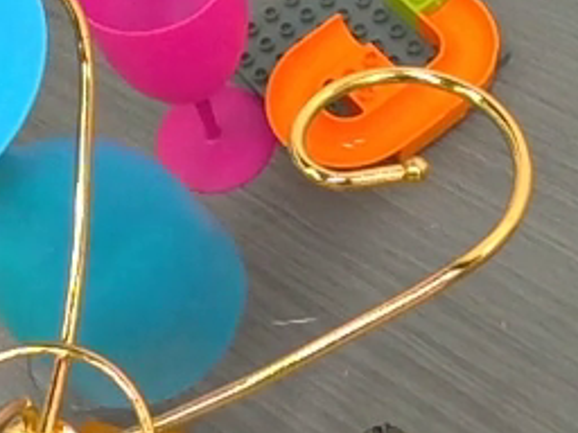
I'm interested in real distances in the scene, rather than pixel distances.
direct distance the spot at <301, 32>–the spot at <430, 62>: 3.3 in
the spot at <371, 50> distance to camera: 23.5 in
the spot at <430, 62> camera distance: 23.8 in
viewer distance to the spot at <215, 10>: 18.1 in
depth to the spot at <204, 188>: 23.6 in
